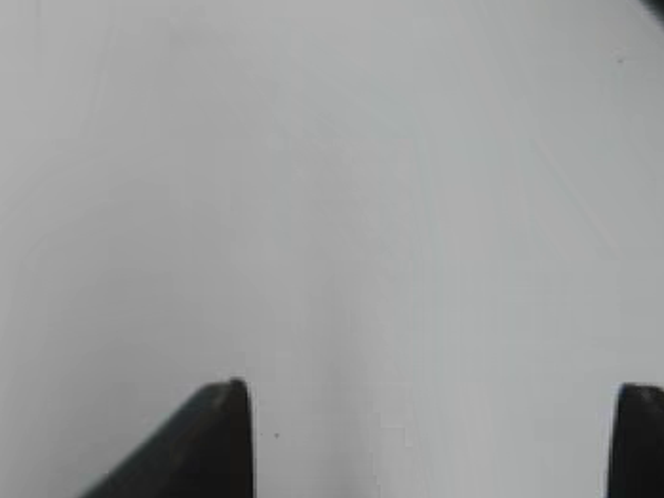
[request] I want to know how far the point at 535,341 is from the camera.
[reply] around 34.1 cm
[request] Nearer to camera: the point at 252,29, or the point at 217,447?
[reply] the point at 217,447
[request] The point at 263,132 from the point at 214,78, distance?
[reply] around 3.2 cm
